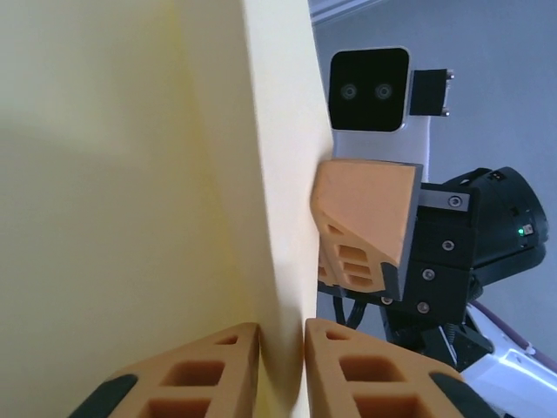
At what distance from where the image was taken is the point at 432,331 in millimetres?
237

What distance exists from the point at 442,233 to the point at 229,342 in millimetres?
118

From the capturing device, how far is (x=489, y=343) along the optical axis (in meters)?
0.27

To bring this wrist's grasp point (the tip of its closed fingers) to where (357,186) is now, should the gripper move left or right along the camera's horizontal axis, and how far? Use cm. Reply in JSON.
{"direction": "right", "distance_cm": 2.4}

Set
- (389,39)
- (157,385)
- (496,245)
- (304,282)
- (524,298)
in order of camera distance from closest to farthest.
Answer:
1. (157,385)
2. (304,282)
3. (496,245)
4. (524,298)
5. (389,39)

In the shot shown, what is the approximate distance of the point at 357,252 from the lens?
0.385 ft

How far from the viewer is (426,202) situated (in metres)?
0.17

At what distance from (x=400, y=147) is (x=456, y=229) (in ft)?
0.16

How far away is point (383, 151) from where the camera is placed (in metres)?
0.18

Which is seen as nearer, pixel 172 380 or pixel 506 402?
pixel 172 380

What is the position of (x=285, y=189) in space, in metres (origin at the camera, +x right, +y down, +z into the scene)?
(0.003, -0.005, 0.088)

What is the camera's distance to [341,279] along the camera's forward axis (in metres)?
0.13

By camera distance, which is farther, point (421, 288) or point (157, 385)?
point (421, 288)

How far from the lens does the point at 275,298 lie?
8.8 cm

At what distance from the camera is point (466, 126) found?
71.7 centimetres

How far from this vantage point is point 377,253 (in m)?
0.11

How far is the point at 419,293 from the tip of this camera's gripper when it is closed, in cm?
8.8

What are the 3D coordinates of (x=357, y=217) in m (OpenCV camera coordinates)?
(0.025, 0.002, 0.106)

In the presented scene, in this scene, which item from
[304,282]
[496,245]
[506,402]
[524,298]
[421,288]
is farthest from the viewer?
[524,298]

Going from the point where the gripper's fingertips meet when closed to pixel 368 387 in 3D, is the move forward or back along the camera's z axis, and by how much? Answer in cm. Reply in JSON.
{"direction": "back", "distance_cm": 3.4}

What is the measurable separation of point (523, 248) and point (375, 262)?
0.17m

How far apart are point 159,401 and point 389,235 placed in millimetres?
78

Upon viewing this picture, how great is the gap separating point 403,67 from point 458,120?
2.139ft

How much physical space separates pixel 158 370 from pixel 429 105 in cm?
16.8

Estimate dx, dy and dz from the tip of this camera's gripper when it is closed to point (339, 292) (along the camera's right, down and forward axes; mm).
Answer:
(27, 2, 57)

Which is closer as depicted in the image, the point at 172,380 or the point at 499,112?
the point at 172,380

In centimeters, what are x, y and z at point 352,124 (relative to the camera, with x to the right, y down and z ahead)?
(4.2, -4.5, 18.4)
